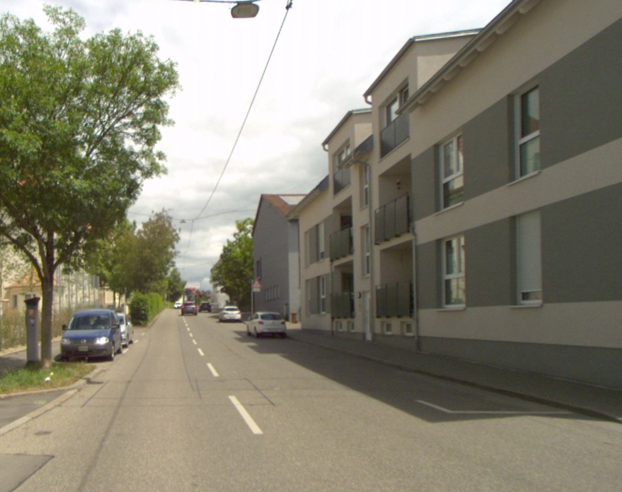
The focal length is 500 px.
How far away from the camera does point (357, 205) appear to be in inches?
939

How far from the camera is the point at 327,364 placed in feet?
53.2

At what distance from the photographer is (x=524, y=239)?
1376cm

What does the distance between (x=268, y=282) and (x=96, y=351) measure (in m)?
40.0

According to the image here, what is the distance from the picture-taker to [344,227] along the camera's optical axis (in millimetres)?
27857

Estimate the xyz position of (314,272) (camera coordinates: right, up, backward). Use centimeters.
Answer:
(-13, -154, -3037)

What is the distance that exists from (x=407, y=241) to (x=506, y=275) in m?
5.38

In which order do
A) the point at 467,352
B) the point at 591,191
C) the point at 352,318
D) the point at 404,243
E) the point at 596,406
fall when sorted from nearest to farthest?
the point at 596,406, the point at 591,191, the point at 467,352, the point at 404,243, the point at 352,318

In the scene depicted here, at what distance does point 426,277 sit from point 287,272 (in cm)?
2864

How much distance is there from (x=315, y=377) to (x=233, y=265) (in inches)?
2311

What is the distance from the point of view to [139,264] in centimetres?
4051

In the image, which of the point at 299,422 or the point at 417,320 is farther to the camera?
the point at 417,320

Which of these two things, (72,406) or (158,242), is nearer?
(72,406)

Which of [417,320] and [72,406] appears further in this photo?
[417,320]

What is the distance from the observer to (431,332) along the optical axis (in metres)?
17.2

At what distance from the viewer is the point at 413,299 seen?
2121 cm

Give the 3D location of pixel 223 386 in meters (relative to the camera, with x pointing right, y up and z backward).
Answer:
(-1.95, -3.12, -10.96)

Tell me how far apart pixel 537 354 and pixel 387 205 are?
9824mm

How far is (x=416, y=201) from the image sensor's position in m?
18.7

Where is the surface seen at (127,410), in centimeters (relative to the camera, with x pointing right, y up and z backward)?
(-318, -283, -811)

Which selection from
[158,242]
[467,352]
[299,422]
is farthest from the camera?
[158,242]

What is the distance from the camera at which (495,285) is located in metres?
14.4

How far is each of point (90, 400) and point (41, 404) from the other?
1038 millimetres
